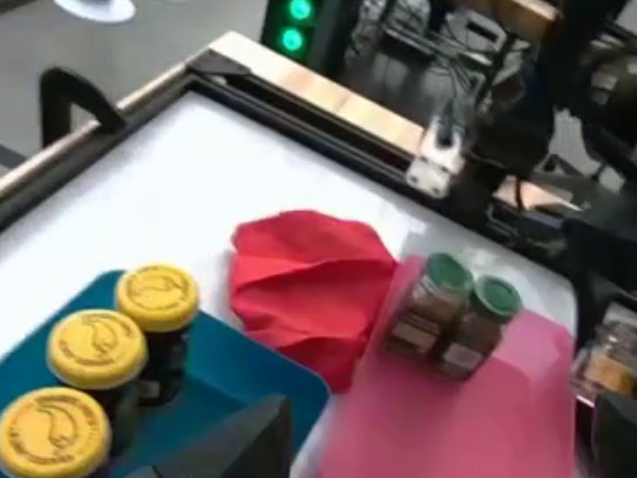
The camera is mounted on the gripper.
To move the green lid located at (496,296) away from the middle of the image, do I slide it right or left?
right
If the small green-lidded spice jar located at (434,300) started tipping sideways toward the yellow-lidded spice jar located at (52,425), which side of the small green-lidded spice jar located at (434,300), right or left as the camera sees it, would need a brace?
left
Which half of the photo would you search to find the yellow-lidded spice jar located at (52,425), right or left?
left
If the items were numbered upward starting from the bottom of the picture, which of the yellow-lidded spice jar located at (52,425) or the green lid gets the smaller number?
the yellow-lidded spice jar
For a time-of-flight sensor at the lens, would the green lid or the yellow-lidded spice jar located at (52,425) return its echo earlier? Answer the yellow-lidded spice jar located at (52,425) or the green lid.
the yellow-lidded spice jar
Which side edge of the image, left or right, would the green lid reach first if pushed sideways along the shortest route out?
right
